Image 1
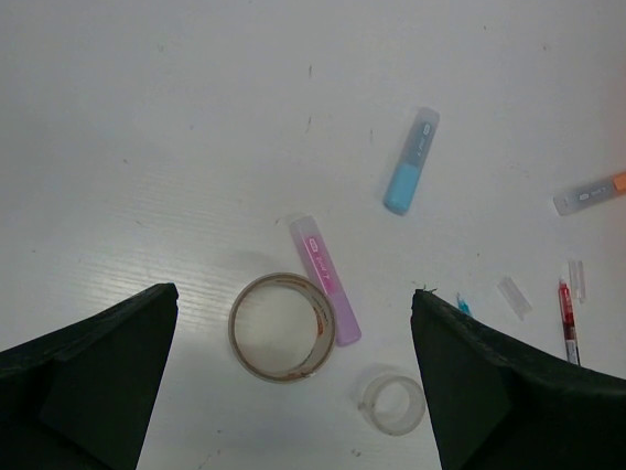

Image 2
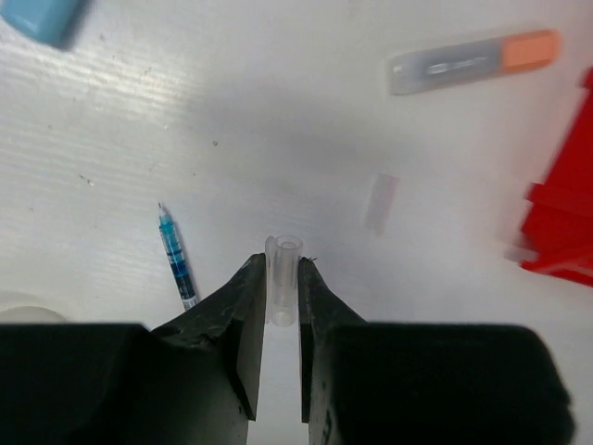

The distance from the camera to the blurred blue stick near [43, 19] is 16.8cm.
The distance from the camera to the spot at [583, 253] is 23.3cm.
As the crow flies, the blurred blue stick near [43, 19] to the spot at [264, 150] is 12.5cm.
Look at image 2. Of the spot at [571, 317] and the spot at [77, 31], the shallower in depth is the spot at [77, 31].
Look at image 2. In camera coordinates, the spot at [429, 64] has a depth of 22.4cm.
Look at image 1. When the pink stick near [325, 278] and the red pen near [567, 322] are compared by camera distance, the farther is the red pen.
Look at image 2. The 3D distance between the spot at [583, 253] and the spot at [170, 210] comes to 26.5cm.
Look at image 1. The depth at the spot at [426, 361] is 12.7cm.
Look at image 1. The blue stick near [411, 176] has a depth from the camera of 41.9cm.
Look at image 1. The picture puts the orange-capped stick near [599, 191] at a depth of 47.5cm.
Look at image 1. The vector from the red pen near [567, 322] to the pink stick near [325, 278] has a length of 26.4cm.
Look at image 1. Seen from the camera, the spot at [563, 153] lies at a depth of 49.1cm.
